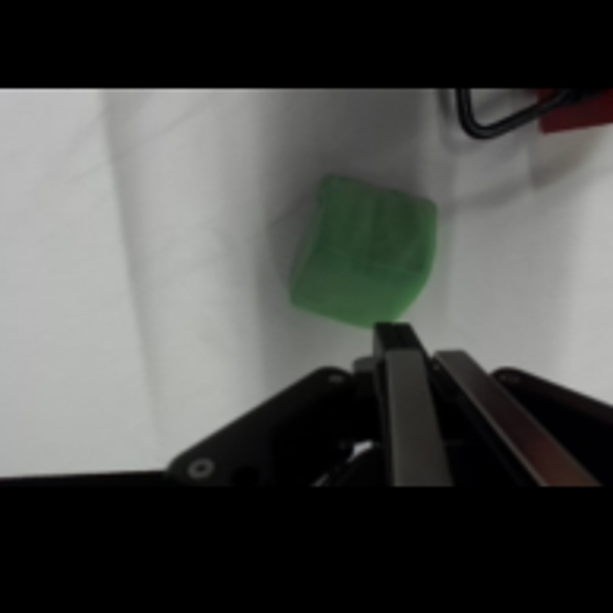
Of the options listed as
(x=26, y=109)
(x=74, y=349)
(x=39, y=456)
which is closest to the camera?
(x=26, y=109)

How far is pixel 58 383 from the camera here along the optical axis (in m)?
0.311

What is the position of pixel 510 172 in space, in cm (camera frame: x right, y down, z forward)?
(14.4, -9.5, 26.2)

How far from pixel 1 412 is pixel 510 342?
16.18 inches

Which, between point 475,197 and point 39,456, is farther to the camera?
point 39,456

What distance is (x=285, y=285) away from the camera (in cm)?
28.7

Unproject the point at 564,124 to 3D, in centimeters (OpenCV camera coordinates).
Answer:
(15.8, -11.2, 22.5)

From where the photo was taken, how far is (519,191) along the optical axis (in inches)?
10.47

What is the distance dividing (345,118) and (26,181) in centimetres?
22.2

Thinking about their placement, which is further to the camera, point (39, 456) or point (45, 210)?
point (39, 456)

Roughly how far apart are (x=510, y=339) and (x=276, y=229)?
20.3 centimetres

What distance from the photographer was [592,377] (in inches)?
12.16

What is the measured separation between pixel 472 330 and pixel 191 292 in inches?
8.62

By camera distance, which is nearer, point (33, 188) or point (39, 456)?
point (33, 188)

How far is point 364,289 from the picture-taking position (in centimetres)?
25.1

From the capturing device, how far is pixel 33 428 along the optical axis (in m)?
0.323

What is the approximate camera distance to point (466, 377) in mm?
104

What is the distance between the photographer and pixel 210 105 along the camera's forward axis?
9.85 inches

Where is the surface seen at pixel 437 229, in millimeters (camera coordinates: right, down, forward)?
(96, -57, 274)

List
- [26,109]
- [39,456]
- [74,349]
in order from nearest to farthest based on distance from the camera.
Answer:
1. [26,109]
2. [74,349]
3. [39,456]

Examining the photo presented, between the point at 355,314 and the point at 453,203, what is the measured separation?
0.352ft

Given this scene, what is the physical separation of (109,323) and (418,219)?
0.240 meters

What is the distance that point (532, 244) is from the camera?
0.277 metres
